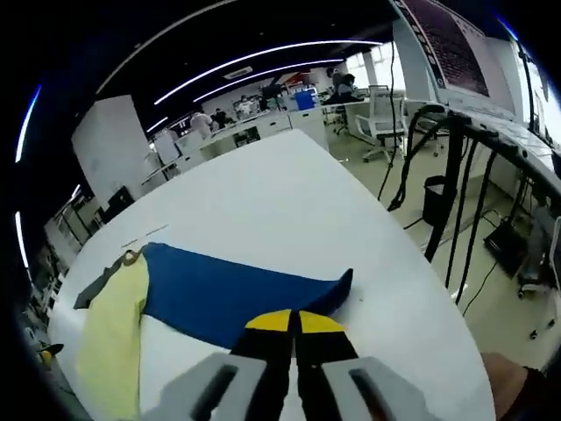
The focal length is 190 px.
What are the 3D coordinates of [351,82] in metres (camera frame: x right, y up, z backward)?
(1.166, 2.762, -2.681)

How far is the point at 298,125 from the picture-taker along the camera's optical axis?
1.976 meters

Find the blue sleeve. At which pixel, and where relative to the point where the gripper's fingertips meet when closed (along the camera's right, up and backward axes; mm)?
(228,294), offset (-89, -32, -82)

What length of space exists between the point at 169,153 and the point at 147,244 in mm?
2237

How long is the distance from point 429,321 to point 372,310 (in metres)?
0.060

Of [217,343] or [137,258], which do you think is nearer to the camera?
[217,343]

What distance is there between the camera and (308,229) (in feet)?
0.872

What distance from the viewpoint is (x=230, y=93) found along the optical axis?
181.21 inches

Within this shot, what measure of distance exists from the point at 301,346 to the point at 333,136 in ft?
12.161

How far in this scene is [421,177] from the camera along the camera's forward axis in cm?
154.5

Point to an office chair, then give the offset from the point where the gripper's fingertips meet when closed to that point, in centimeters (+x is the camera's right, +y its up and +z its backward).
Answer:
(386, 123), offset (108.4, 121.6, -157.4)

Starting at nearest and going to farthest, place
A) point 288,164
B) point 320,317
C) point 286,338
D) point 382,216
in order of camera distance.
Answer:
1. point 286,338
2. point 320,317
3. point 382,216
4. point 288,164

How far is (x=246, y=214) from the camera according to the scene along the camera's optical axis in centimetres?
35.0

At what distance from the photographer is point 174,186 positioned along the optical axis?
0.783 meters

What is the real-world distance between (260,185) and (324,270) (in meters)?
0.295

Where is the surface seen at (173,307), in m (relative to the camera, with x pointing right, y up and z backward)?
(-0.166, -0.118, -0.204)

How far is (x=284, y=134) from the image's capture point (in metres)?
0.881

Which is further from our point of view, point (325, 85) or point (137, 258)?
point (325, 85)

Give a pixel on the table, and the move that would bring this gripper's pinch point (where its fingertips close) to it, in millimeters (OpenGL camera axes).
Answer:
(263,202), offset (-67, 99, -239)

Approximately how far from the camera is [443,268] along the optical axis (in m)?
0.777
